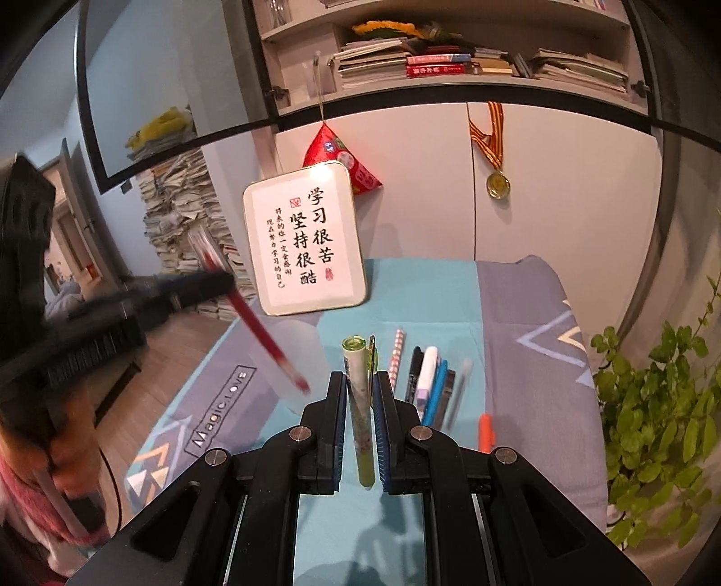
What's the distance between the spot at pixel (201, 320) and the yellow-green pen at pixel (360, 405)? Roughly is fine.
Going straight from the spot at pixel (201, 320) to the yellow-green pen at pixel (360, 405) covers 169cm.
Distance from camera to the table at pixel (418, 289): does it exceed 120cm? (Y/N)
N
Point to the medal.
(497, 184)
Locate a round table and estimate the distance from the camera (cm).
This image doesn't seem to have a round table in it.
Give the pixel coordinates of the framed calligraphy sign.
(306, 238)
